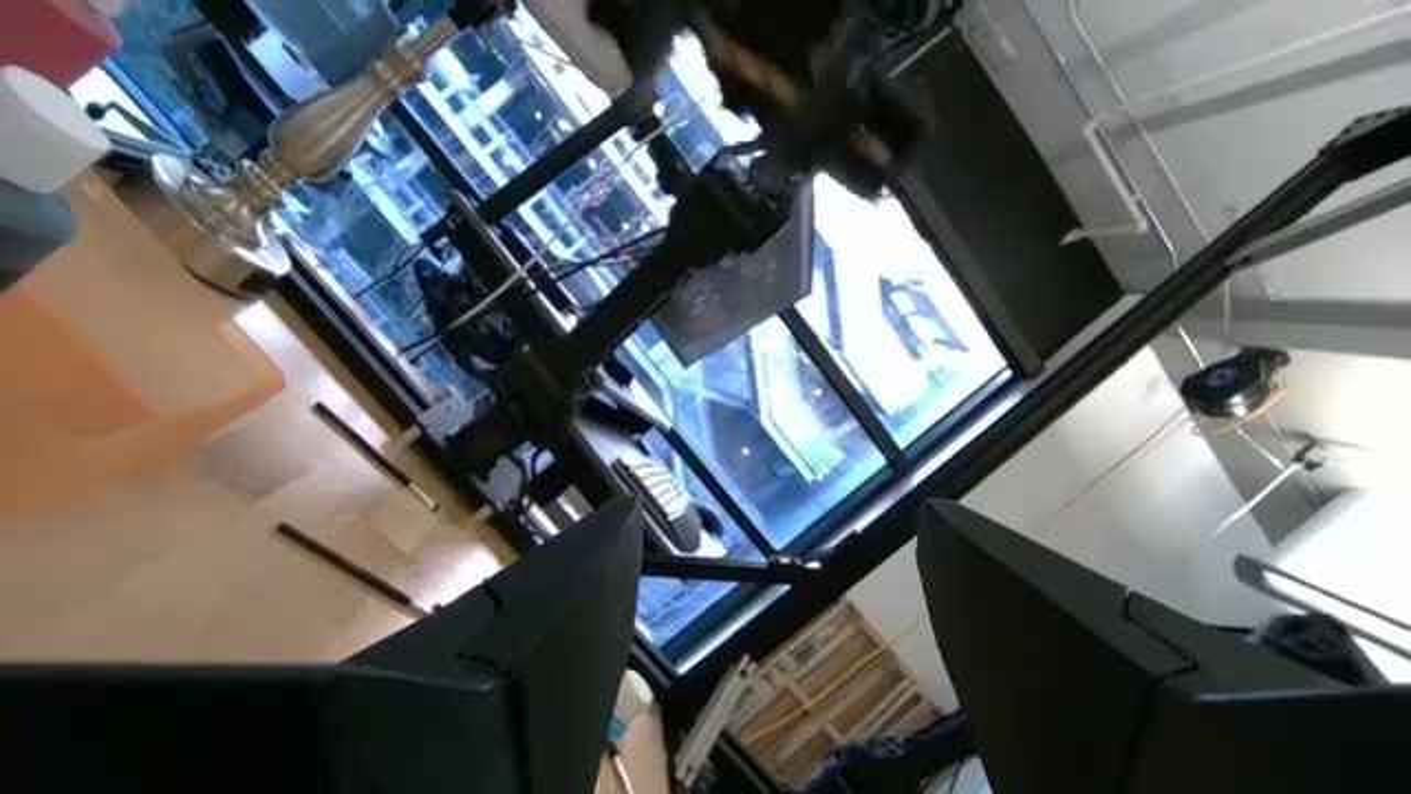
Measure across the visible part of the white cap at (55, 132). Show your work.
Actual size ≈ 3.1 cm
Edge pixels: (55, 84), (55, 190)
Size in the image = 190 − 84 = 106 px
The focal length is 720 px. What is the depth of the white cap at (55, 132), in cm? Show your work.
Distance = focal length × actual size / size in the image = 720 × 3.1 / 106 = 21.1 cm
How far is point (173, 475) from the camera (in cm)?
39.1
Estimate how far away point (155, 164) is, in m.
0.558
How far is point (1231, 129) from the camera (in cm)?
268.0
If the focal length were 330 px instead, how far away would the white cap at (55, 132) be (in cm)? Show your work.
Distance = focal length × actual size / size in the image = 330 × 3.1 / 106 = 9.7 cm
